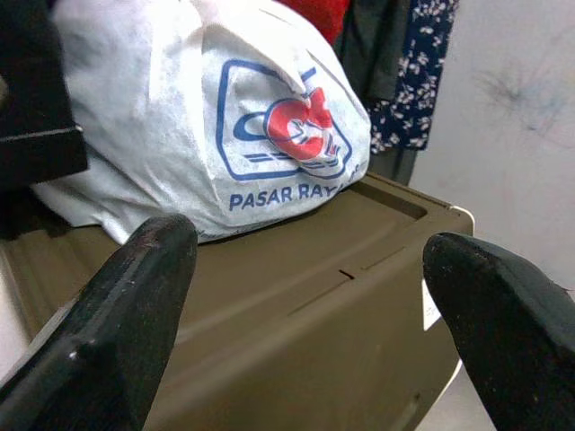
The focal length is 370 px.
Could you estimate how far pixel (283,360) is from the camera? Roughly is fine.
Approximately 231 millimeters.
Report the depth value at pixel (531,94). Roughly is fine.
Around 1181 millimeters.
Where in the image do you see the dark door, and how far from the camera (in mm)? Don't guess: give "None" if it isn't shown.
None
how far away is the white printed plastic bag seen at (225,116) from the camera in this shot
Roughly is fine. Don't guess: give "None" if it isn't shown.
Roughly 293 millimeters.
